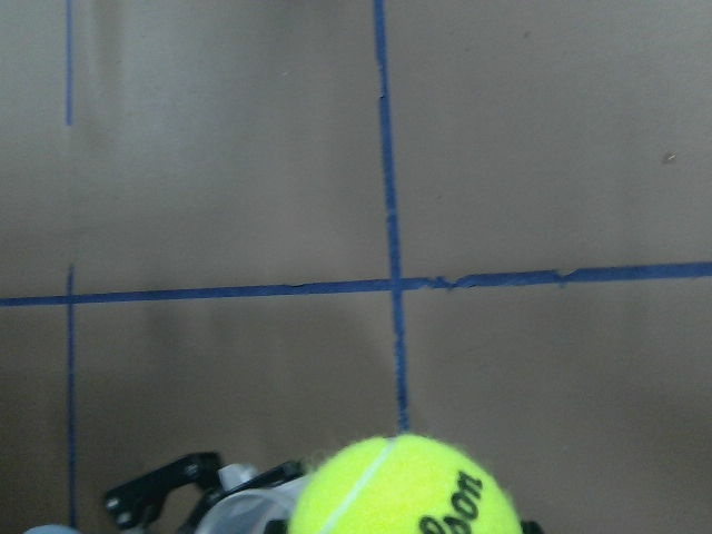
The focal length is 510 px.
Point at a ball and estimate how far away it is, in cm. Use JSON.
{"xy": [408, 483], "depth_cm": 12.7}
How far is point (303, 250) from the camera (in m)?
0.467
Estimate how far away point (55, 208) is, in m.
0.610
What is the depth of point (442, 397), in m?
0.409
